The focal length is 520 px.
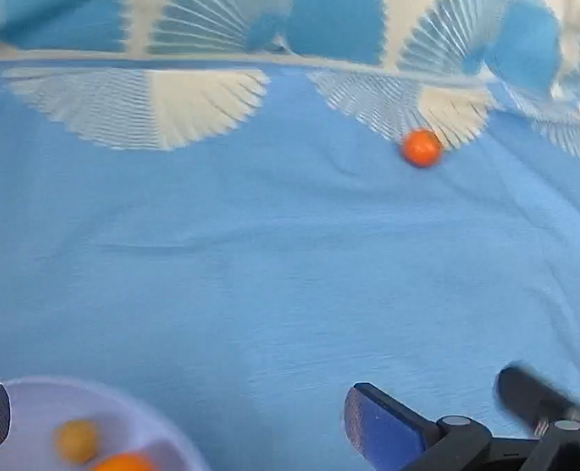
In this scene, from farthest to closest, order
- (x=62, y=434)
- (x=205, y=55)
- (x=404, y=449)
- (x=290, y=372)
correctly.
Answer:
(x=205, y=55) > (x=290, y=372) > (x=62, y=434) > (x=404, y=449)

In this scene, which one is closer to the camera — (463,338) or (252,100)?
(463,338)

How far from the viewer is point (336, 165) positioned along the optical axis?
18.73 inches

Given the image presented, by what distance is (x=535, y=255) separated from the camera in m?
0.46

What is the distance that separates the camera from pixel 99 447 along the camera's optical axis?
26.3cm

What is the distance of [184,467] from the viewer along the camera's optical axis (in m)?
0.26

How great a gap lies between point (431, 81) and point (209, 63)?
265 mm

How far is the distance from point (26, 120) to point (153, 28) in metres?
0.16

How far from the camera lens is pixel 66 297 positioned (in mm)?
329

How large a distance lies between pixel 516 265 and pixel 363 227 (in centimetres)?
15.5

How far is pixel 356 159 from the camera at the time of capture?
1.603 feet

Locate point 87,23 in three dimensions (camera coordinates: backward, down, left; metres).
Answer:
(-0.447, -0.211, 0.189)

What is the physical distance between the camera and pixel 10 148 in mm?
399

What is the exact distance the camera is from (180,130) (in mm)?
458

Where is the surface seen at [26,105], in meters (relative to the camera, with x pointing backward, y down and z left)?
(-0.427, -0.126, 0.240)

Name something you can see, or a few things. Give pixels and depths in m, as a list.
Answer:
- blue cotton sheet (195, 284): 0.363 m

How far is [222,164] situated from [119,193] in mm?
94

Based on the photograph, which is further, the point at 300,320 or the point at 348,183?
the point at 348,183
